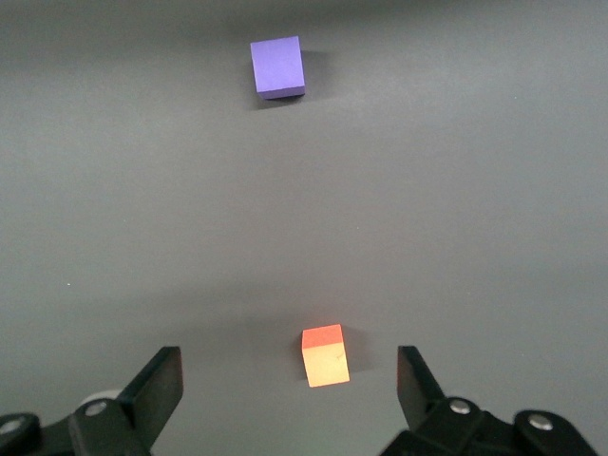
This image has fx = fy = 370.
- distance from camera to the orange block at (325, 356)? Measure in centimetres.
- Approx. 53.3 cm
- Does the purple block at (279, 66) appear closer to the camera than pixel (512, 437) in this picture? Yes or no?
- No
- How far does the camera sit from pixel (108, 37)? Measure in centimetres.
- Approx. 51.3 cm
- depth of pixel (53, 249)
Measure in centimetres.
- Approx. 57.2 cm
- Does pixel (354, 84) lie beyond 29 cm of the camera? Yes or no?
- Yes
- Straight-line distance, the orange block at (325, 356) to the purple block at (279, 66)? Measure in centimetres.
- Approx. 40.1 cm
